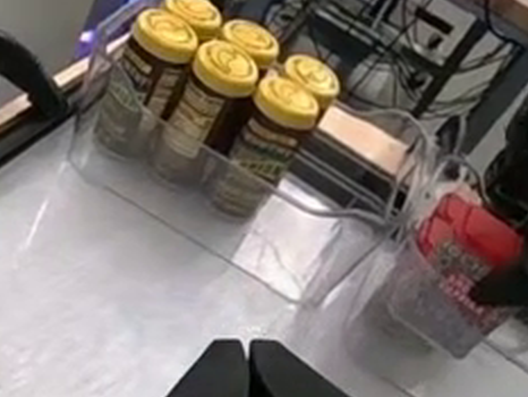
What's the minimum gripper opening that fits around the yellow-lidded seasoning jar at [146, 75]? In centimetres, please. 4.9
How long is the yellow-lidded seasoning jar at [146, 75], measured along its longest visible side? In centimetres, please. 11.0
